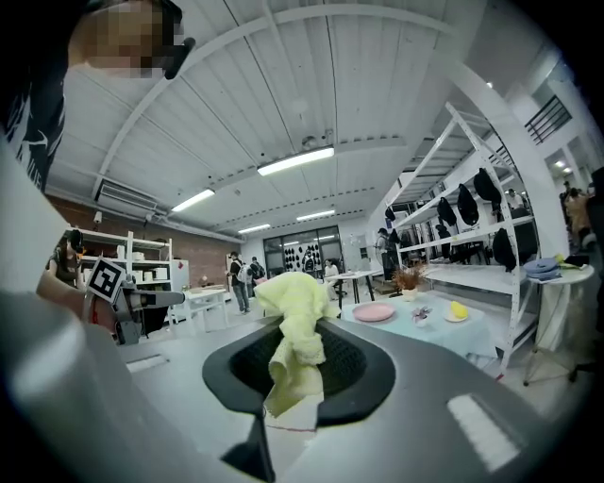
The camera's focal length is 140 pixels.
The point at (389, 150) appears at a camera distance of 2.2m.
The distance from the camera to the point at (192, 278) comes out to 3.6m.
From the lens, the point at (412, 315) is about 0.5m away.
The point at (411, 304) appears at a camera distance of 0.7m.
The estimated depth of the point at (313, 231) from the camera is 4.8m.
